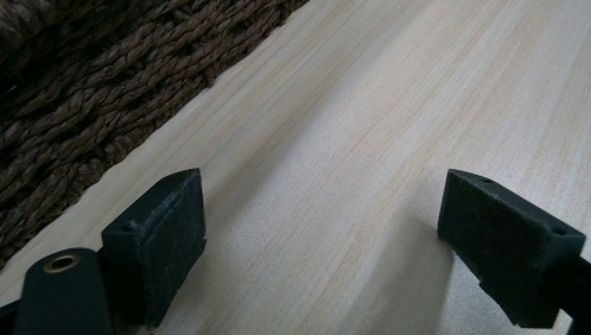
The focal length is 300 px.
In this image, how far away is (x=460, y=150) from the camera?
0.119m

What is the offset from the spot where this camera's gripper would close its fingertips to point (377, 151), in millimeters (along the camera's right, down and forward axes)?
(22, -14, 5)

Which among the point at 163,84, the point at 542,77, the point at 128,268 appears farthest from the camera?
the point at 542,77

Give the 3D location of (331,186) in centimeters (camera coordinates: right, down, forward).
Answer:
(1.3, 0.7, 11.1)

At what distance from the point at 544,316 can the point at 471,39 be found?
13.3 centimetres

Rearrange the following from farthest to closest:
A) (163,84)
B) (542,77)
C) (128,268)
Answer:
(542,77), (163,84), (128,268)

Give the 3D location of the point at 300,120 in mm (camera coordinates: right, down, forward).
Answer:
(2, -19, 125)

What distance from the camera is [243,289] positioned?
95 millimetres

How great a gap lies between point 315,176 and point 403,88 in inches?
2.33

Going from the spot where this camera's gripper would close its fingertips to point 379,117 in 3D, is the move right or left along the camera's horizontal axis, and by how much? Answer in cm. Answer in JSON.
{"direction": "right", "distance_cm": 2.5}

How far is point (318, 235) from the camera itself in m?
0.103

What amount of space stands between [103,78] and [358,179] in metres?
0.091

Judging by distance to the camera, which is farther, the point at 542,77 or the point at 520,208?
the point at 542,77

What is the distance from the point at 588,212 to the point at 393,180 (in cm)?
6.9

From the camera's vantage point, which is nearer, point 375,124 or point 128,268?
point 128,268

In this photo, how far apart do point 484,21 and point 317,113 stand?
107mm

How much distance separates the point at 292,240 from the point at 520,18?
0.165 metres

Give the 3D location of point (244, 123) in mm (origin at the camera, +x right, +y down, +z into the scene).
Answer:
(-21, -18, 124)

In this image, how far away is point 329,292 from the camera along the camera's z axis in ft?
0.310

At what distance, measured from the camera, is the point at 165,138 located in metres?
0.120

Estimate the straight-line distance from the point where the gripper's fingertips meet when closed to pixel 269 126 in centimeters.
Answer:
3.3

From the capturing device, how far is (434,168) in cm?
11.5

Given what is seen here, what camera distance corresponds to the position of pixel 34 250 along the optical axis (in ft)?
0.323

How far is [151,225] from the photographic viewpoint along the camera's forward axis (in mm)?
63

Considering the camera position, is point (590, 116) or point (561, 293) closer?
point (561, 293)

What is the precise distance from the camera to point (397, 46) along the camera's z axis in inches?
5.75

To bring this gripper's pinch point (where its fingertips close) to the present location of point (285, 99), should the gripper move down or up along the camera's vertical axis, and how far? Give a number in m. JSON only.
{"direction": "up", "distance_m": 0.037}
